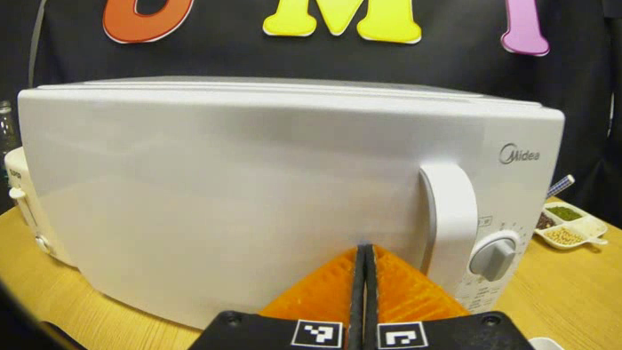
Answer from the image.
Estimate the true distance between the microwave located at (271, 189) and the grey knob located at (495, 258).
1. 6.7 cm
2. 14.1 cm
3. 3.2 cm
2
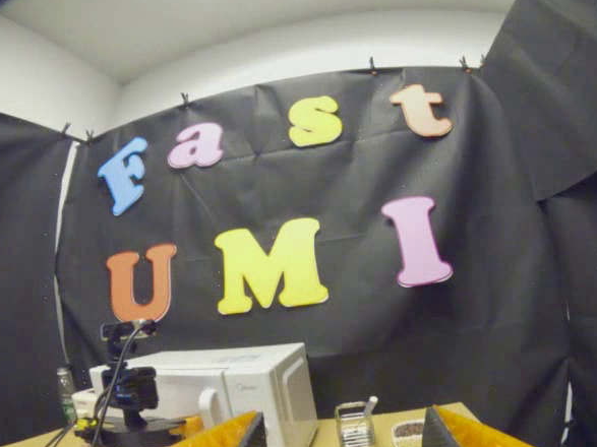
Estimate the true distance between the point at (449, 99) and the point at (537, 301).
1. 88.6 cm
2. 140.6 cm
1
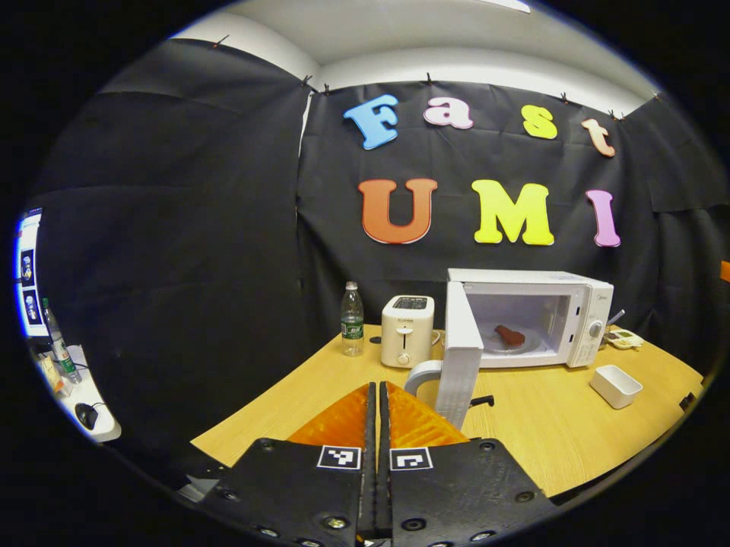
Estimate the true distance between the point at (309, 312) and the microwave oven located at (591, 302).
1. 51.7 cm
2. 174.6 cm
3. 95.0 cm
3
